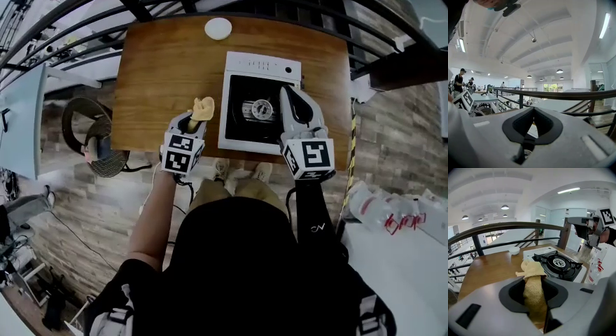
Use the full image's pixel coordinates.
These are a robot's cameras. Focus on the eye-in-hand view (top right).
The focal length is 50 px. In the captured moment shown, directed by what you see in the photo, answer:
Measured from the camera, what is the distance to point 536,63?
185.93 inches

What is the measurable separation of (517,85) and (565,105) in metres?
5.193

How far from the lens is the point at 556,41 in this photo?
2.244 metres

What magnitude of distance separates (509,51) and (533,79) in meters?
4.053

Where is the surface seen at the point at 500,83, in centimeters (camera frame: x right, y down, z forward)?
(-378.3, -7.9, 540.6)

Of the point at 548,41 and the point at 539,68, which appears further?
the point at 539,68

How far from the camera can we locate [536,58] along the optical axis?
13.910 ft

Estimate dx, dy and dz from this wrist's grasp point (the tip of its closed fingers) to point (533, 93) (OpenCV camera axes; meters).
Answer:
(0.020, 0.077, 0.552)

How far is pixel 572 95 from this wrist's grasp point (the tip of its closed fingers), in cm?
48.5

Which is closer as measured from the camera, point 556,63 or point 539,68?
point 556,63

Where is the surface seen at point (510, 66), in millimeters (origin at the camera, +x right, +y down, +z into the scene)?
(-2387, -1916, 5176)

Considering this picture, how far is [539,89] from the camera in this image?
6146 millimetres

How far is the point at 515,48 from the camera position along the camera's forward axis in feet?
9.977

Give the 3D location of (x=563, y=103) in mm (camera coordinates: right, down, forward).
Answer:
(1211, 753, 1637)

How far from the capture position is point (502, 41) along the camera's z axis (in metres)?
2.191

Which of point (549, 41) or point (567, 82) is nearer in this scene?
point (549, 41)

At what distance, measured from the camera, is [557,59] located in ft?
12.405

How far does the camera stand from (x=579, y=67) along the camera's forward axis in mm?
2211

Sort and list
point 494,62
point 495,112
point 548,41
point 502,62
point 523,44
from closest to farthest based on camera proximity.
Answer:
point 495,112, point 548,41, point 523,44, point 502,62, point 494,62

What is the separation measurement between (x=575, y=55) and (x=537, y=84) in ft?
15.912

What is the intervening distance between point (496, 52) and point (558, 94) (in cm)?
479.1

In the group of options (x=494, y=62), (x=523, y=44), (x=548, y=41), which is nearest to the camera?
(x=548, y=41)

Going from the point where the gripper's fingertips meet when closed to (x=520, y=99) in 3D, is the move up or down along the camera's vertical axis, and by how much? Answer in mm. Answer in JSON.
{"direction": "down", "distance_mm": 224}

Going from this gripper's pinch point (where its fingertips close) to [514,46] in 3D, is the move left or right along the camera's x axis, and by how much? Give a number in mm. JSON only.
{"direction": "left", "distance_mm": 1226}

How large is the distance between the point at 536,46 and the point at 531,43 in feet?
1.426

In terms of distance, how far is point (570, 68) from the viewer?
4599mm

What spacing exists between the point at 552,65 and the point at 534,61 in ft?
6.538
